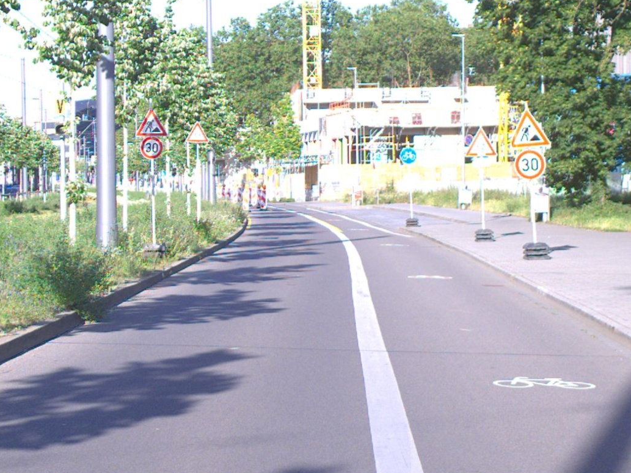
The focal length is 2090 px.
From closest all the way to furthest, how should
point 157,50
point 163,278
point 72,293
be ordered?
point 72,293 < point 163,278 < point 157,50

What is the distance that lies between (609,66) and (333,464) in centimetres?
6160

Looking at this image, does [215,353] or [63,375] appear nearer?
[63,375]

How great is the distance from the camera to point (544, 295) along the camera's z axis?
29818mm

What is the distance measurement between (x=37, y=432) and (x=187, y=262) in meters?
22.8

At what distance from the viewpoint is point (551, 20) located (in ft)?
241

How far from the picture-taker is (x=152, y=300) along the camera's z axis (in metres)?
26.1

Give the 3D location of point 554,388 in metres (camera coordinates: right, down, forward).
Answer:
(1.82, 1.16, 16.14)

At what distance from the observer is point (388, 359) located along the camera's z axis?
18599 millimetres

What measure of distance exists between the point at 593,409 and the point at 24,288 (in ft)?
28.0

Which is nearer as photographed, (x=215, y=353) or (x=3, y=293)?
(x=215, y=353)

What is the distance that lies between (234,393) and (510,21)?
208ft

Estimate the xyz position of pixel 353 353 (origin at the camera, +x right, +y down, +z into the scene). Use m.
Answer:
(0.35, 1.06, 19.08)

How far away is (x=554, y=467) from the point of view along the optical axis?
11.6m

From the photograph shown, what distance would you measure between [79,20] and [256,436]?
803 inches

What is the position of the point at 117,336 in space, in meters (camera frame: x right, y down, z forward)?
(-1.94, 0.98, 20.49)

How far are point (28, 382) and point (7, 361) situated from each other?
1.20 m

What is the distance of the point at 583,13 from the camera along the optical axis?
232 feet

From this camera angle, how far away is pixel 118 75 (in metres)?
37.5

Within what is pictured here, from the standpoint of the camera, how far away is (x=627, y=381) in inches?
661

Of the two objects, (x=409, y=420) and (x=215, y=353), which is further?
(x=215, y=353)

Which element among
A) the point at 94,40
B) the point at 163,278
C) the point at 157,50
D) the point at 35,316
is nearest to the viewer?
the point at 35,316

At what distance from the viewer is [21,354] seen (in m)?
17.4
